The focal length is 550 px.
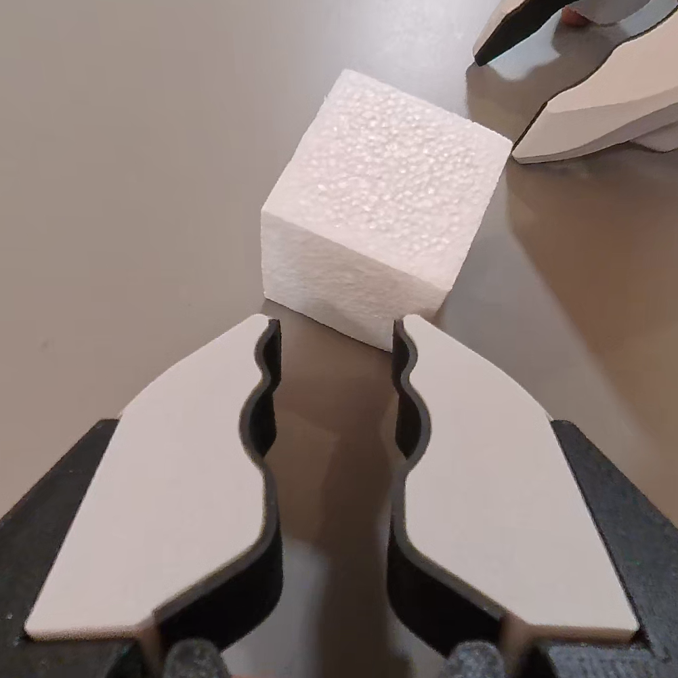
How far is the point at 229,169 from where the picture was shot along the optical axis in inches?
7.52

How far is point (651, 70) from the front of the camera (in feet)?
0.542

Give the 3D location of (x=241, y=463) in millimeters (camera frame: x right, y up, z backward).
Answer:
(-15, -20, -84)

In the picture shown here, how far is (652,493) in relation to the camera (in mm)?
164

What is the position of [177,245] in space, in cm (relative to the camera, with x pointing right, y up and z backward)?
(-5.3, 3.0, -17.9)

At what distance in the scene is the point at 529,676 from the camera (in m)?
0.062

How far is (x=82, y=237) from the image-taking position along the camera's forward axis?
0.579 feet

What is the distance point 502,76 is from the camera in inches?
8.58

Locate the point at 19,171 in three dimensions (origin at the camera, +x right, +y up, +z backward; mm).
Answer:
(-105, 54, -183)

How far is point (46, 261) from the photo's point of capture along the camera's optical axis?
0.566ft

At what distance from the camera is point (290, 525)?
5.95 inches

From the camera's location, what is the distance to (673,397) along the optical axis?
0.176 m
